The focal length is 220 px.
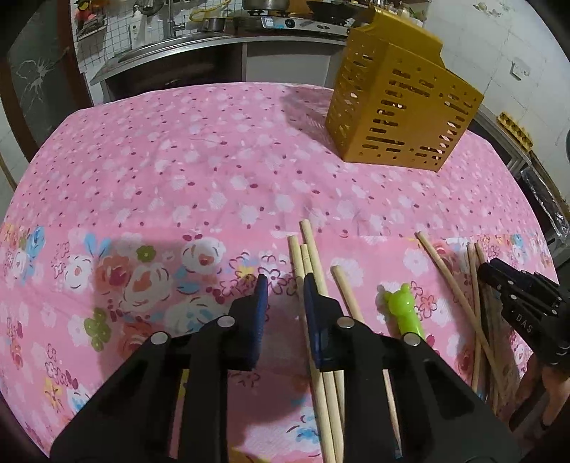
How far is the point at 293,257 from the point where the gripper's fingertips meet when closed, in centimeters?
2.3

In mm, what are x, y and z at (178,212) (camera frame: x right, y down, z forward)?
(-81, -11, 155)

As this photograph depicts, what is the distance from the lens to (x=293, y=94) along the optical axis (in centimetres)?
28.1

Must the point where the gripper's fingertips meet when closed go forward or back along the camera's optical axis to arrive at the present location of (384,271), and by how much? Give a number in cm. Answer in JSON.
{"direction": "forward", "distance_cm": 1.9}

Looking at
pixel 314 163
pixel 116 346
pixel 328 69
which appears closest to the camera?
pixel 116 346

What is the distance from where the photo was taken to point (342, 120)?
7.97 inches

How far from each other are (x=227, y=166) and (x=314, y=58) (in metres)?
1.130

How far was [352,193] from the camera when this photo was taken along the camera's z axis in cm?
18.7

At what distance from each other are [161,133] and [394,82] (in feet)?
0.795

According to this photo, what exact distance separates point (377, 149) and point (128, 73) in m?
0.914

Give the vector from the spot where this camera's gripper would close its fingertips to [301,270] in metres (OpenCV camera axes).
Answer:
(0.011, -0.007, 0.011)

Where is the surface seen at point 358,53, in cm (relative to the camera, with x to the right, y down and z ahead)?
(6.8, -15.9, 14.7)

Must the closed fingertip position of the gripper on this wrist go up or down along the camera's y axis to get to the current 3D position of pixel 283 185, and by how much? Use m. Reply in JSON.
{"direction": "up", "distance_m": 0.069}

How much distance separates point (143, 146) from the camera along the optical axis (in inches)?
7.57

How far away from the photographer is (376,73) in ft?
0.436

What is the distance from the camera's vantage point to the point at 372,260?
0.154 m

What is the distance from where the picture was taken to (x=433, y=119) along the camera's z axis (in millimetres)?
168

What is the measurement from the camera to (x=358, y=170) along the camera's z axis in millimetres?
206

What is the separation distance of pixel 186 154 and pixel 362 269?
18.6cm

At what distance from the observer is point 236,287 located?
0.434 ft

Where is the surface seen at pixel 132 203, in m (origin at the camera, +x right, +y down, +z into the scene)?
(-0.129, -0.020, 0.153)

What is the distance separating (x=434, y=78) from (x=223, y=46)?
3.049 feet

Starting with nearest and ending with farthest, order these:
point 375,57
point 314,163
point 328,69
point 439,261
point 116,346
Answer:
1. point 116,346
2. point 375,57
3. point 439,261
4. point 314,163
5. point 328,69

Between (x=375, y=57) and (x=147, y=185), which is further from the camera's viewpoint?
(x=147, y=185)

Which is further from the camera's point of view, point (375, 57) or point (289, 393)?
point (375, 57)

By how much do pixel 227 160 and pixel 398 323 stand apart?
0.191m
